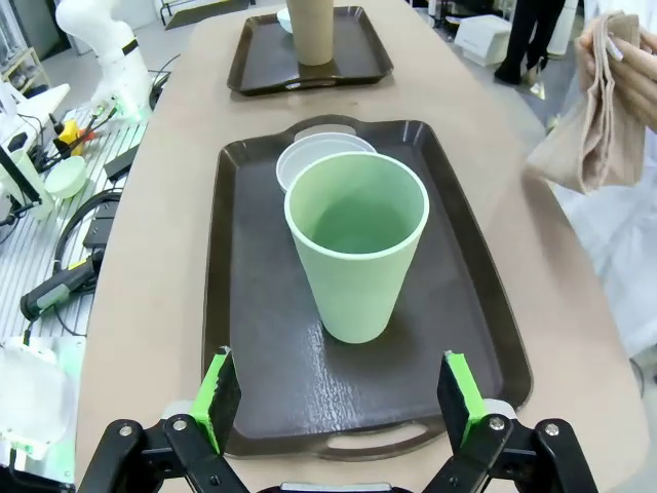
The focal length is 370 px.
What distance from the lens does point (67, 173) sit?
0.676 m

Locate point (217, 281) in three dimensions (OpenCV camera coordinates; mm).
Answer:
(-115, 27, 360)

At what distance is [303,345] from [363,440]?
0.337 feet

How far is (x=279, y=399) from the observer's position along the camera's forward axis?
0.310 m

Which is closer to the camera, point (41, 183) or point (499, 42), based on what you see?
point (41, 183)

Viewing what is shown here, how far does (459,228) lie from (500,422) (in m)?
0.325

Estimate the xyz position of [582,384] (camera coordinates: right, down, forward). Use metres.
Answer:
(0.248, 0.129, 0.297)

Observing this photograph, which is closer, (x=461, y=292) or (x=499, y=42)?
(x=461, y=292)

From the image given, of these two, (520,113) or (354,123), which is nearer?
(354,123)

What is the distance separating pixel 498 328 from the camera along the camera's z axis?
0.328 m

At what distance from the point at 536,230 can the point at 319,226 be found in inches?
11.00

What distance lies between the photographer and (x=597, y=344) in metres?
0.317

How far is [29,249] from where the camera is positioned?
2.050 ft

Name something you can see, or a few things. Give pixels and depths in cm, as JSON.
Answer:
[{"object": "green cup", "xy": [356, 241], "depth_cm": 30.5}]

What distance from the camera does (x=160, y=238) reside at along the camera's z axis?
423 millimetres

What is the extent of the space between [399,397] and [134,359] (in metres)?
0.265

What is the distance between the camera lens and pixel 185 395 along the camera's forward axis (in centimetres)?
31.7

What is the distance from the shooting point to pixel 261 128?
52.7cm
